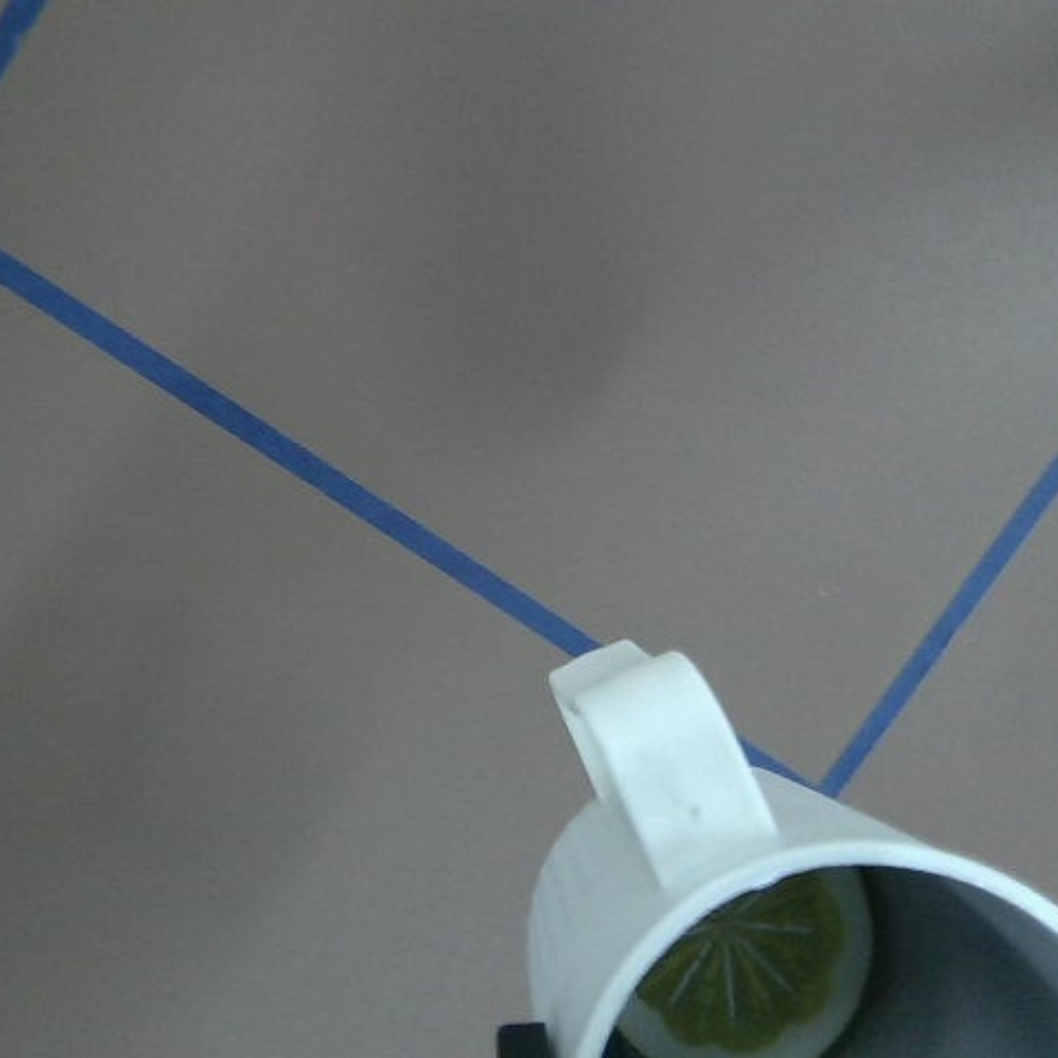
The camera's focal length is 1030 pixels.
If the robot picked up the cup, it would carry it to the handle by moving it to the left in the frame.
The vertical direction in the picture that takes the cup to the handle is up.
